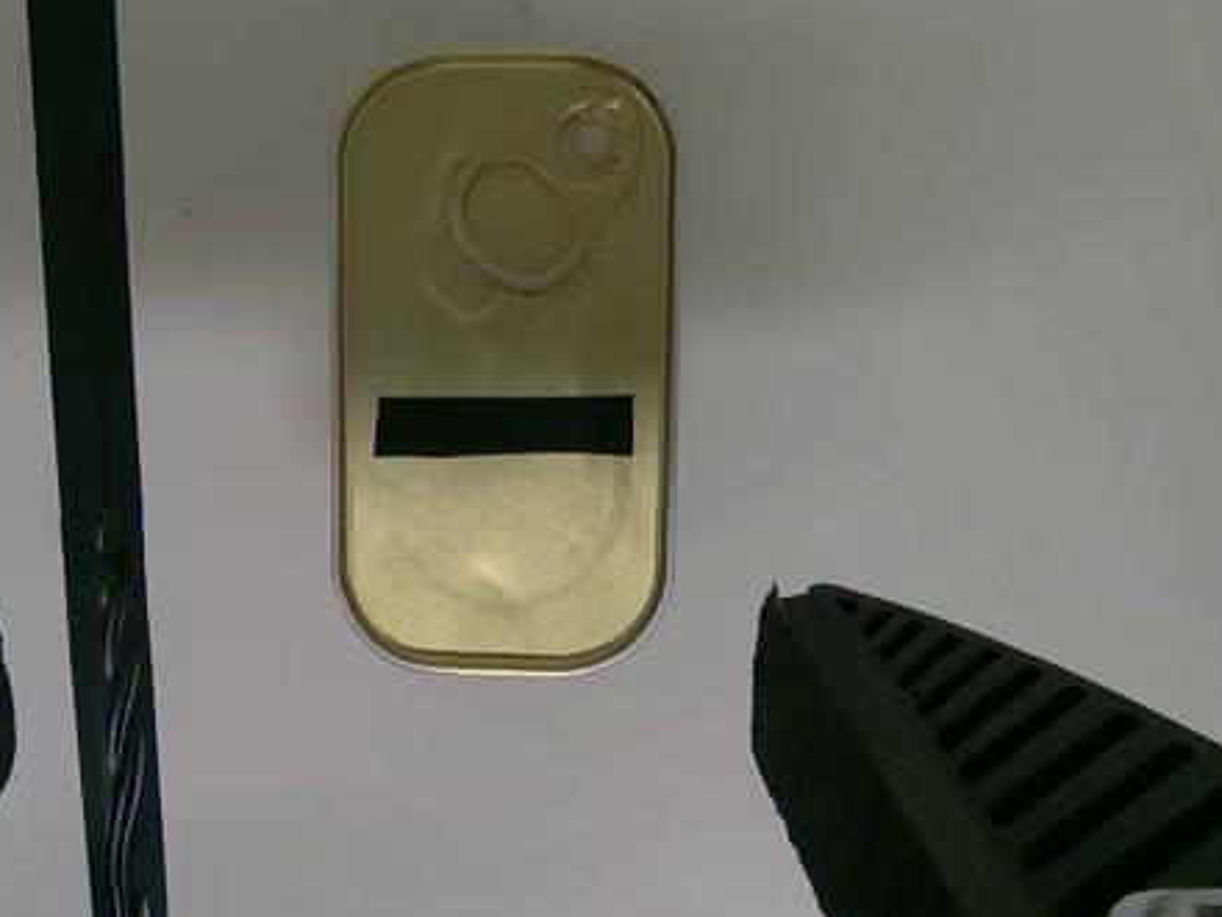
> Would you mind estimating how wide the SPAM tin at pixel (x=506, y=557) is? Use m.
Maybe 0.055 m.
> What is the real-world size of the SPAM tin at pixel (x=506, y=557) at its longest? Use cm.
It comes to about 10.0 cm.
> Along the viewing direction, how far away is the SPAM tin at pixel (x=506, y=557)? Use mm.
Roughly 184 mm from the viewpoint.
